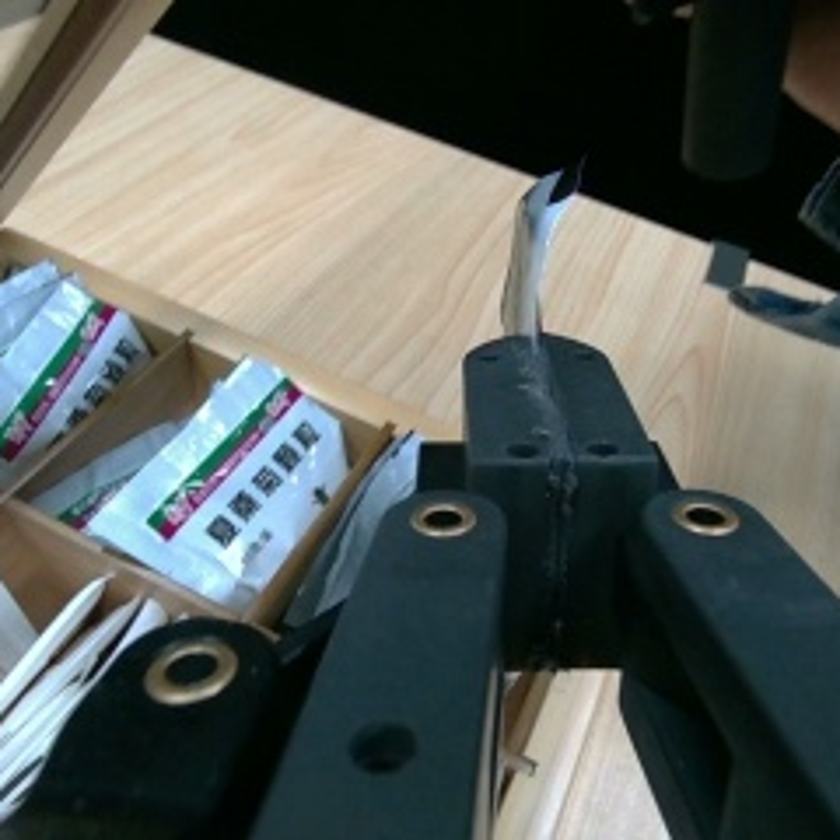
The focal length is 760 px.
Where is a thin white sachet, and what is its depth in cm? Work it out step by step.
Pixel: (211, 516)
Edges: (162, 571), (308, 401)
Size in the image = √((308 − 162)² + (571 − 401)²) = 224 px
Actual size ≈ 6.2 cm
Distance from the camera = focal length × actual size ÷ size in the image = 760 × 6.2 ÷ 224 = 21.0 cm
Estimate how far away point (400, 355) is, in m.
0.348
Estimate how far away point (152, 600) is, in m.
0.180
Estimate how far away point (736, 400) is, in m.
0.366
